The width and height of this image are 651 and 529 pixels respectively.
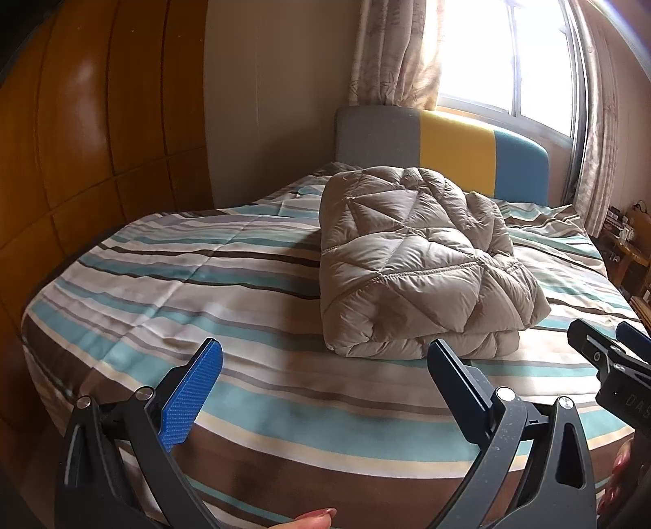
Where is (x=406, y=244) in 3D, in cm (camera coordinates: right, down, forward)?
(9.0, -2.9, 27.1)

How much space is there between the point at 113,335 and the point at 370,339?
35.5 centimetres

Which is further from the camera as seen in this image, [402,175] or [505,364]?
[402,175]

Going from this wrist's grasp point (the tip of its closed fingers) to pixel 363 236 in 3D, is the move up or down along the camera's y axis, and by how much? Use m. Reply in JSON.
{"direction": "up", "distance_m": 0.076}

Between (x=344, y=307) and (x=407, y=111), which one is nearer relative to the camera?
(x=344, y=307)

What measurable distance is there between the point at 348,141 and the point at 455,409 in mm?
1121

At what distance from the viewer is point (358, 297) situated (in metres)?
0.24

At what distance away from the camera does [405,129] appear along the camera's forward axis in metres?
0.94

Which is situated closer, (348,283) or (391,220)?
(348,283)

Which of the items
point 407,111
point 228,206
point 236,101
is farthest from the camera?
point 228,206

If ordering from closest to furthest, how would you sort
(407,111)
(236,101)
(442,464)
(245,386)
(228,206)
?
(442,464) < (245,386) < (407,111) < (236,101) < (228,206)

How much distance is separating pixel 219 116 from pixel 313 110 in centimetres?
63.9

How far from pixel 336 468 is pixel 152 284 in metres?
0.40

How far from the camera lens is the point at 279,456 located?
0.17 metres

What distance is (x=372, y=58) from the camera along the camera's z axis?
865 millimetres

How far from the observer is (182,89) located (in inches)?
40.78

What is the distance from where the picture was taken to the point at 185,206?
4.637 feet

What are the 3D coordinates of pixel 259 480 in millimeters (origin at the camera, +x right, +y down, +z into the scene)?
(-56, 177, 152)

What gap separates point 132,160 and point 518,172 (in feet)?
6.23

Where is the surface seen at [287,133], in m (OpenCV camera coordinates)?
(-0.224, -0.805, 1.319)

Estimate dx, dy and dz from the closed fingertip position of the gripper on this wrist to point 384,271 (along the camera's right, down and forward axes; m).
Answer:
(0.058, -0.034, 0.116)

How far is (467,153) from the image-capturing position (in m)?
0.91

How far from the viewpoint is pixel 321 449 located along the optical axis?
18.2 cm

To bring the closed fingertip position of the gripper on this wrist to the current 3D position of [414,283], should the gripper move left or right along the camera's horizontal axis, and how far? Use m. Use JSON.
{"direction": "right", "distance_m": 0.085}

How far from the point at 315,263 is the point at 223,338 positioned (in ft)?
0.66

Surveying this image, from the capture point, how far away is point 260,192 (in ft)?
5.13

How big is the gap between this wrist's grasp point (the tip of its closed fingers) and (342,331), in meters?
0.12
